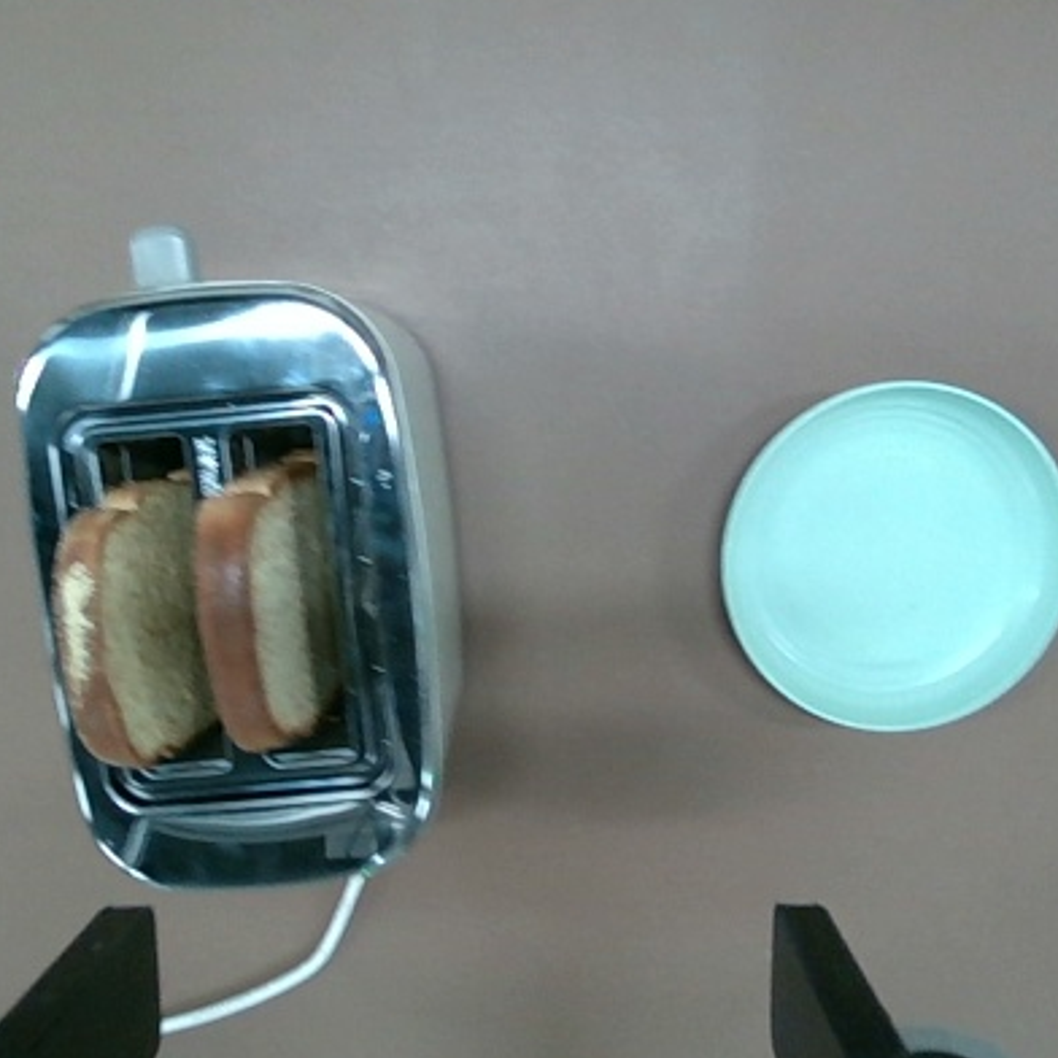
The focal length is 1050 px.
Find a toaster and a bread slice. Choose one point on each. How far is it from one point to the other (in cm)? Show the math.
Toaster: at (198, 379), depth ≈ 40.2 cm
Bread slice: at (133, 667), depth ≈ 39.1 cm
Difference in the image plane ≈ 11.2 cm
Depth difference = 40.2 - 39.1 = 1.1 cm
Straight-line distance = √(difference in the image plane² + depth difference²) = √(11.2² + 1.1²) = 11.3 cm
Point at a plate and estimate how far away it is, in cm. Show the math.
Position in the image: (900, 527)
Edge pixels: (900, 381), (900, 730)
Size in pixels = 730 - 381 = 349 px
Actual size ≈ 19.9 cm
Depth = focal length · actual size / size in pixels = 1050 · 19.9 / 349 = 59.9 cm
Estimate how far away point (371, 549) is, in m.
0.42
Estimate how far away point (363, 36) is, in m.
0.56
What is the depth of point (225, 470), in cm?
41.2
